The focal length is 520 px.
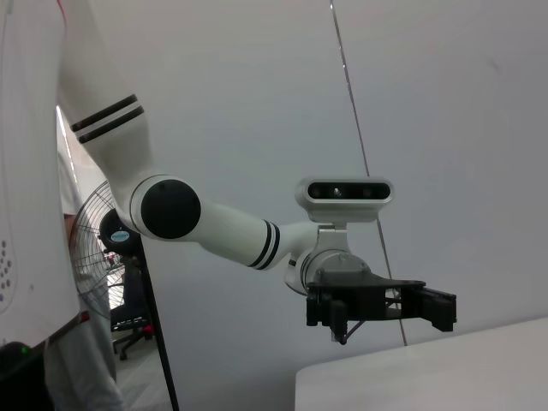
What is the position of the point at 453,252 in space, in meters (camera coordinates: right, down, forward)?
(0.287, 0.075, 0.861)

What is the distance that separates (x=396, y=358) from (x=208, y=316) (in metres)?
0.319

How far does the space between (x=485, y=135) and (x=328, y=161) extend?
25.6 centimetres

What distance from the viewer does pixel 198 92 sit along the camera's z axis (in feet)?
2.862

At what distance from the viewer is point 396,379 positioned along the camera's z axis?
2.474ft

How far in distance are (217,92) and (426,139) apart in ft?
1.170

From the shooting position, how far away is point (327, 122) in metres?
0.862

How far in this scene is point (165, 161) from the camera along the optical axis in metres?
0.885

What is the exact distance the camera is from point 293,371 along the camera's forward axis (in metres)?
0.890

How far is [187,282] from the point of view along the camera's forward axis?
893 mm

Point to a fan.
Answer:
[98,248]

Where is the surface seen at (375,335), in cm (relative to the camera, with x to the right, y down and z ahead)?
(16.2, 21.8, 88.4)

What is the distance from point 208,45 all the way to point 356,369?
0.579 m

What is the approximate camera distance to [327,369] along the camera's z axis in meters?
0.851

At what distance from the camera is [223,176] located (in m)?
0.879
